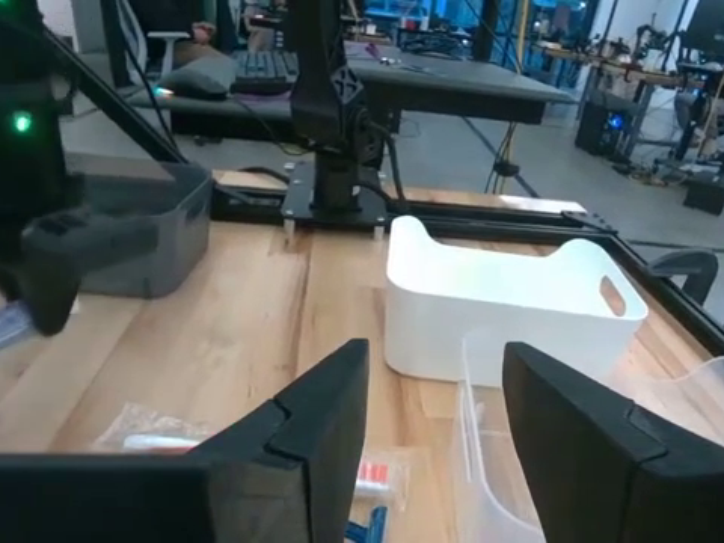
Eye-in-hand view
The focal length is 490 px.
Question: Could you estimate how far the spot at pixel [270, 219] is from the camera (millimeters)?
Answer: Maybe 602 mm.

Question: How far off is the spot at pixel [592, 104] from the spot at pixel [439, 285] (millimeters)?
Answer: Estimated: 4378 mm.

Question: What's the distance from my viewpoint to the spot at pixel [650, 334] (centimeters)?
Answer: 46.1 cm, roughly.

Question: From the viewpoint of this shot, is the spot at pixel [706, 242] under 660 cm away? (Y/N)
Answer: Y

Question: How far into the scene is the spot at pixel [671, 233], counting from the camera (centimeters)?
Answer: About 292.4 cm from the camera.

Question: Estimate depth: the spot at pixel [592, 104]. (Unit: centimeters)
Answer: Estimated at 412.1 cm.

